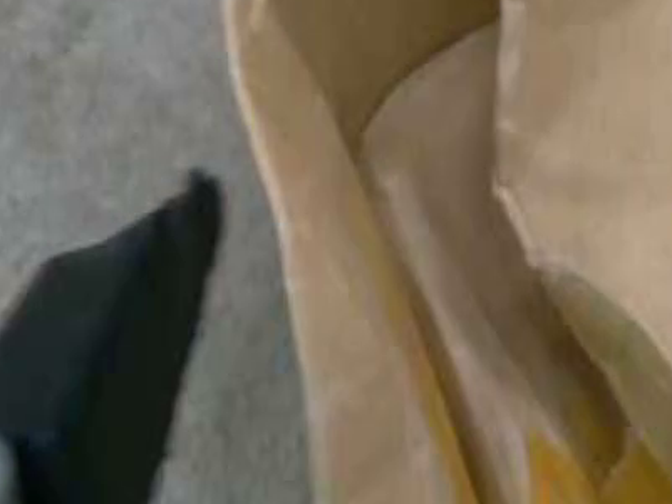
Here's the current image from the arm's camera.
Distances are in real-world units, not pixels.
the point at (449, 411) / the point at (9, 213) distance: 12.2 cm
the point at (250, 51) / the point at (42, 484) distance: 7.1 cm
the point at (280, 148) / the point at (67, 226) distance: 10.2 cm
how much farther the point at (287, 367) is than the point at (280, 148): 6.5 cm
the point at (67, 226) observed depth: 21.3 cm
